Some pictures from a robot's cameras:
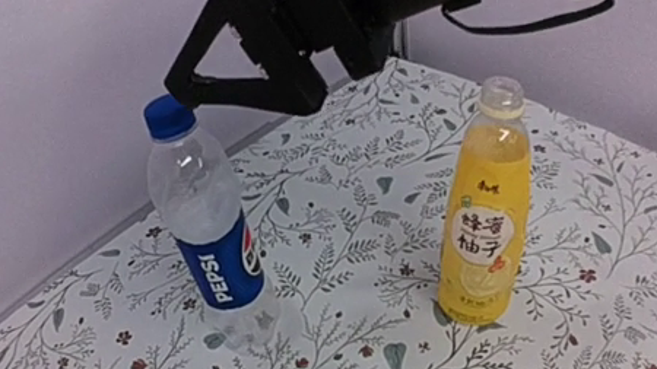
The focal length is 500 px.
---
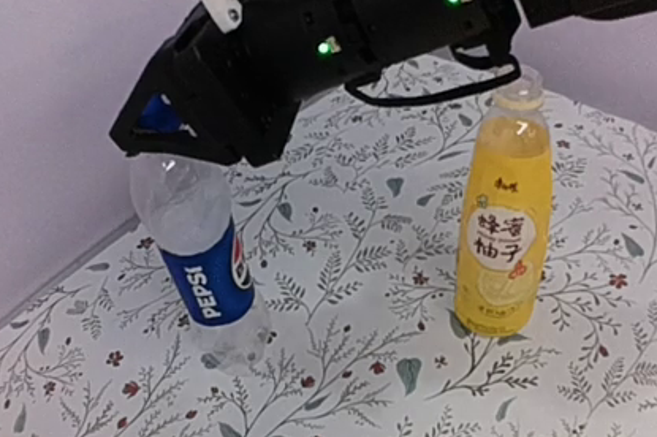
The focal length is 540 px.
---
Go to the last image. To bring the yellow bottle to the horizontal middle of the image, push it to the left.
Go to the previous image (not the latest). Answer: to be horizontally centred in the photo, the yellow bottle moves left.
